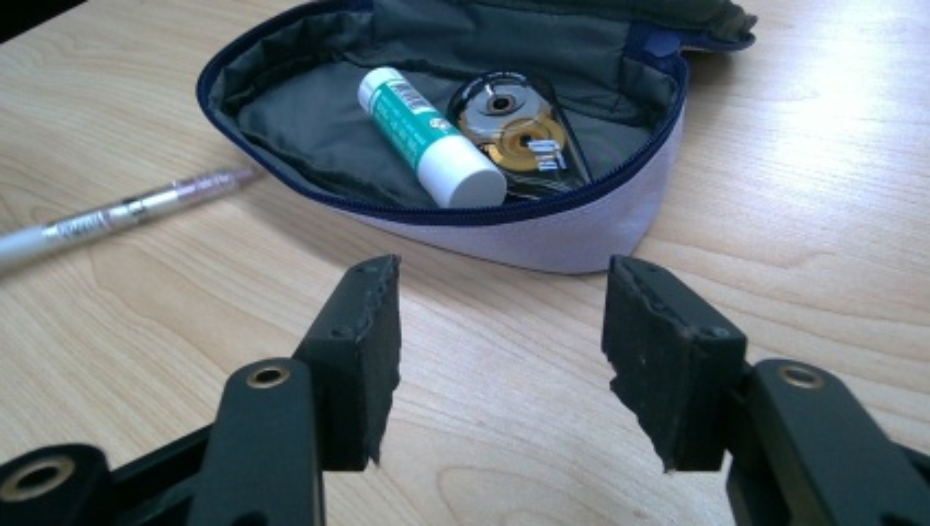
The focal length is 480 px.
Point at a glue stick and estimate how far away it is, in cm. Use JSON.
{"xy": [428, 136], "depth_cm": 18.6}
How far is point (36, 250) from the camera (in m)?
0.223
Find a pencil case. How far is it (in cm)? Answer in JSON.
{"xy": [527, 235], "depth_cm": 15.9}
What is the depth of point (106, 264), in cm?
21.6
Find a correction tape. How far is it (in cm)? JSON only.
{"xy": [516, 132], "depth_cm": 19.8}
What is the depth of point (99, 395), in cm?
17.3
